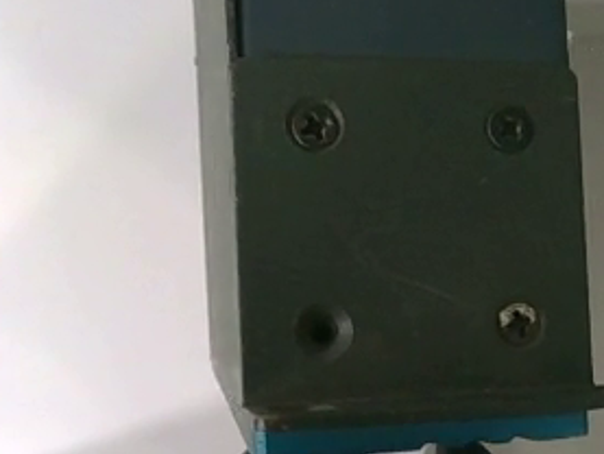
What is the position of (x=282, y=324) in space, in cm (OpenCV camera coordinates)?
(-0.2, 1.1, 10.0)

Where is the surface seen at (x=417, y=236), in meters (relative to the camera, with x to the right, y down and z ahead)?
(0.014, 0.001, 0.103)

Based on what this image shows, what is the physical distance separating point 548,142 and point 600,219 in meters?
0.588

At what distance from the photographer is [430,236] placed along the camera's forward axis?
10.3 cm

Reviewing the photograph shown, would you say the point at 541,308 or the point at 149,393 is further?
the point at 149,393

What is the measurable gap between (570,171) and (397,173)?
22 millimetres

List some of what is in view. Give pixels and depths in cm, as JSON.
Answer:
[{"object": "switch", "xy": [387, 223], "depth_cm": 10.3}]

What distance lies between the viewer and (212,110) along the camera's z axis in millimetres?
121

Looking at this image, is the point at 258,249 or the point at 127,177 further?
the point at 127,177

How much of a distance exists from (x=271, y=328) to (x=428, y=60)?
0.038 meters

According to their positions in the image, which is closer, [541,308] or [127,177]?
[541,308]

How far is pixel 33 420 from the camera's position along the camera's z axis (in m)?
0.977

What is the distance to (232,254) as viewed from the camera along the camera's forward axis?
10.4cm

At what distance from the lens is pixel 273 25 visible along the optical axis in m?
0.105

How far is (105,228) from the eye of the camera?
0.786 meters

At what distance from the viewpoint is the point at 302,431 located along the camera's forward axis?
98mm

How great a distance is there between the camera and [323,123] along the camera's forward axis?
0.340 feet
